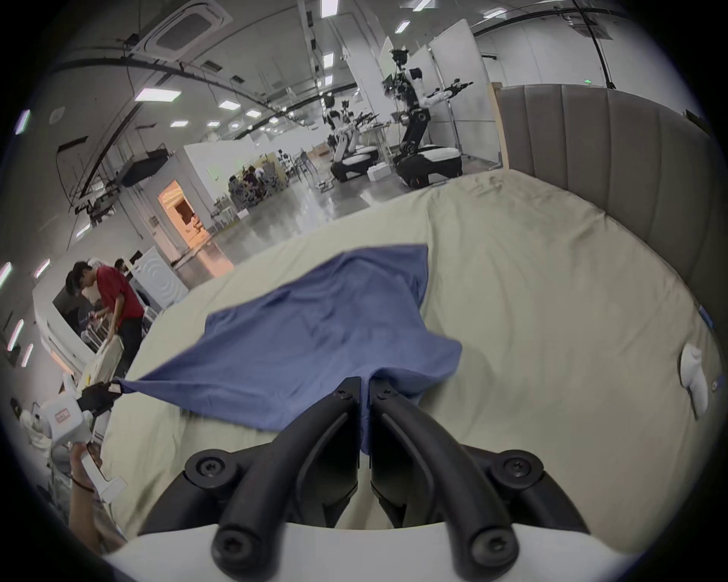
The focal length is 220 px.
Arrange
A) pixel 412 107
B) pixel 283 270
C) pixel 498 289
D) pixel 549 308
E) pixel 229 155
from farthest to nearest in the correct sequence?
1. pixel 229 155
2. pixel 412 107
3. pixel 283 270
4. pixel 498 289
5. pixel 549 308

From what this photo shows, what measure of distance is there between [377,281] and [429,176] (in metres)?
2.038

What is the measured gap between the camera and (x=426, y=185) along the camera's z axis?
200.1 cm

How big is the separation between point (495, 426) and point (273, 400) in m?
0.279

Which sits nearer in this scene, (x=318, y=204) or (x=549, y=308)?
(x=549, y=308)

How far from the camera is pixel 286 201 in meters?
4.151

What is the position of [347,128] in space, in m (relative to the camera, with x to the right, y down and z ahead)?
(-0.256, -2.608, 2.797)

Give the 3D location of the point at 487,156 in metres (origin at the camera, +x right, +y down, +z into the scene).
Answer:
(1.491, -1.637, 2.002)

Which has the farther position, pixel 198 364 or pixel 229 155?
pixel 229 155

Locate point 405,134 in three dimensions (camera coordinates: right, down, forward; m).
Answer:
(0.439, -1.661, 1.865)

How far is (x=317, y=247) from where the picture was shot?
648 mm

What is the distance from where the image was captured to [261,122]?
4879mm

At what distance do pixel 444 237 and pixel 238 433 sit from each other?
0.555m

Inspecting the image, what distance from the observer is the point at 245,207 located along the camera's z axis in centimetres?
545.2

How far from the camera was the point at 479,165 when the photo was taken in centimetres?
211.9

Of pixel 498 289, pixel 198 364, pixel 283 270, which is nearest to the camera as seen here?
pixel 498 289

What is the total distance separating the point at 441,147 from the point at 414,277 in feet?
7.601

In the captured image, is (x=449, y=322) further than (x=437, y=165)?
No

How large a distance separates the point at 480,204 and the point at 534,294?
0.355 m

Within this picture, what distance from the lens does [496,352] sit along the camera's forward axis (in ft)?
0.774

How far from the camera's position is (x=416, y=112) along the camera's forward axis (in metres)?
1.637

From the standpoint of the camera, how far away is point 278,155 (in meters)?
5.484

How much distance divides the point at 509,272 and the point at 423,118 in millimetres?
2222
